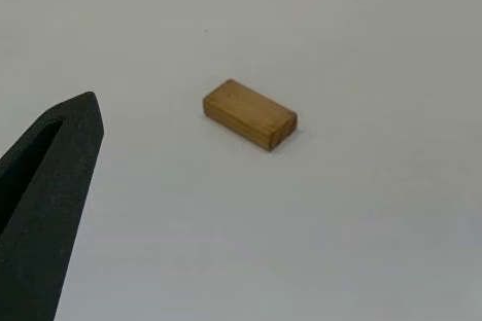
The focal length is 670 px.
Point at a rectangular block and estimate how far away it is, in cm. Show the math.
Pixel: (249, 115)
Edges: (210, 92), (288, 136)
Size in pixels = sqrt((288 - 210)**2 + (136 - 92)**2) = 90 px
True size ~ 6.1 cm
Distance = focal length * true size / size in pixels = 670 * 6.1 / 90 = 45.4 cm
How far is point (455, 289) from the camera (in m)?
0.35
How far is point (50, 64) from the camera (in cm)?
49.9
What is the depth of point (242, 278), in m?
0.36
